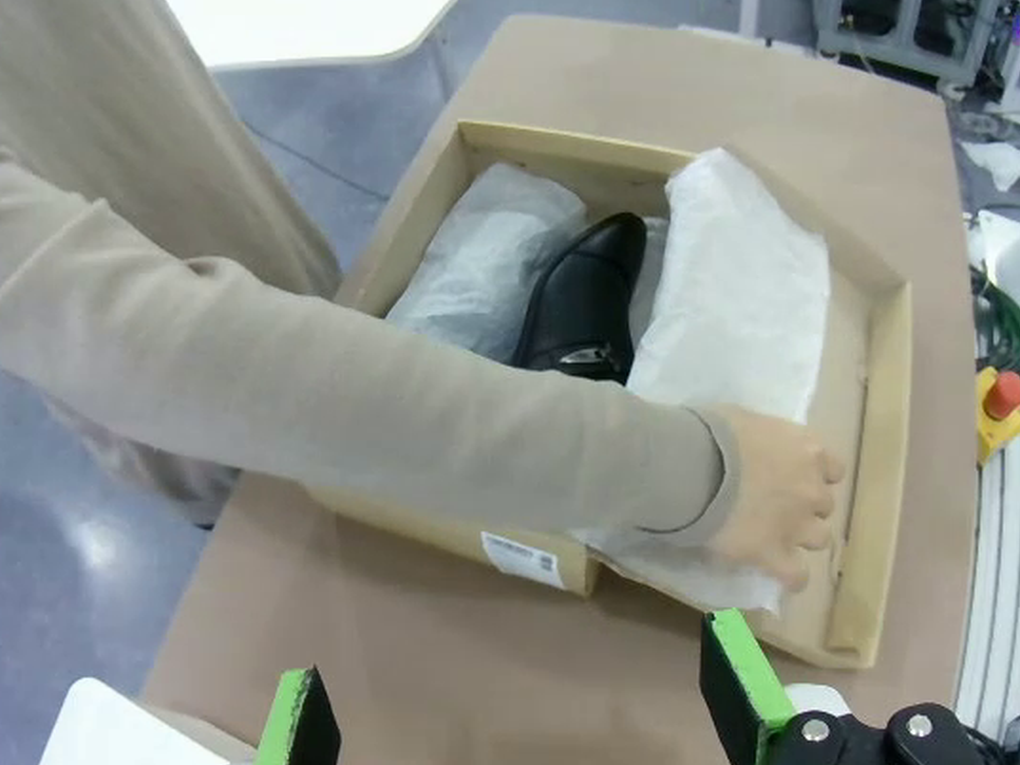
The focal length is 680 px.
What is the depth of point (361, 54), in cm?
78.0
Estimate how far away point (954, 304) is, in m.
0.535
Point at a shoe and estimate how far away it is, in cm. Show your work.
Pixel: (578, 329)
Endpoints: (536, 284), (630, 299)
Size in pixels = √((630 − 536)² + (299 − 284)²) = 95 px
Actual size ≈ 6.6 cm
Distance from the camera = focal length × actual size / size in pixels = 680 × 6.6 / 95 = 47.2 cm
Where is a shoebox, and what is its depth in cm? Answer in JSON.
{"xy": [827, 625], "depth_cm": 43.9}
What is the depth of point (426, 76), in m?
2.067
